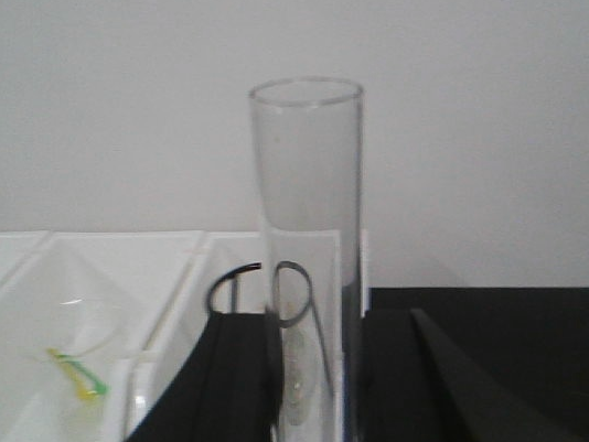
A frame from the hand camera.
[request] does the camera sit more than 10 in from the surface at (x=582, y=286)
[reply] Yes.
[request] What distance separates the surface at (x=533, y=313) from the camera, in inches?
[reply] 22.4 in.
[request] Give me the depth of the surface at (x=398, y=218). (Unit: inches)
[reply] 22.4 in.
[request] Compute the depth of the surface at (x=24, y=439) in camera coordinates. (Unit: inches)
[reply] 18.6 in.
[request] Which has more distance from the camera: the surface at (x=311, y=247) or the surface at (x=183, y=250)?
[reply] The surface at (x=183, y=250).
[request] Is the surface at (x=177, y=386) in excess of 4 in from the lens?
[reply] No.
[request] Could you work out the distance between the surface at (x=311, y=247) and the surface at (x=177, y=386), in inches?
[reply] 1.3 in.
